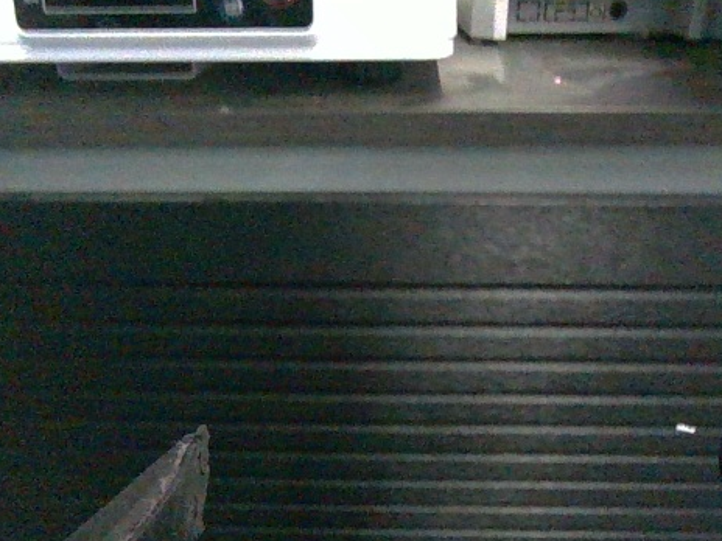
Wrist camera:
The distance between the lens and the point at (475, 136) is 302 millimeters.
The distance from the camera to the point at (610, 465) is 334 millimeters.
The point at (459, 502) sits 341 millimeters from the camera.
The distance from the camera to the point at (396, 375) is 331 millimeters.
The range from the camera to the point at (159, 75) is 336 millimeters.
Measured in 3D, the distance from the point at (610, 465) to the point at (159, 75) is 322 millimeters.
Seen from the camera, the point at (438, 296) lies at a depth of 329 millimeters.
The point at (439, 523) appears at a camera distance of 353 millimeters.
